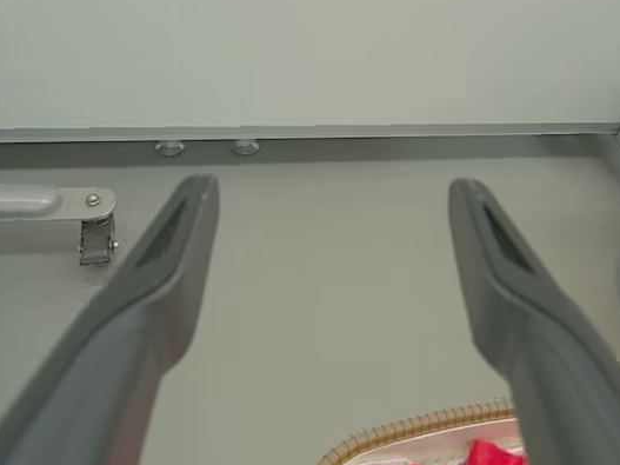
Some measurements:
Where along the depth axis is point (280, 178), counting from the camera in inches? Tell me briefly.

About 28.5 inches from the camera.

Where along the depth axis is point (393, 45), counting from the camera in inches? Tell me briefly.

About 24.7 inches from the camera.

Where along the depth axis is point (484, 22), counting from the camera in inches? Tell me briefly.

About 24.6 inches from the camera.

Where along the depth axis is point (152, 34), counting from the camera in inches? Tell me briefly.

About 22.4 inches from the camera.

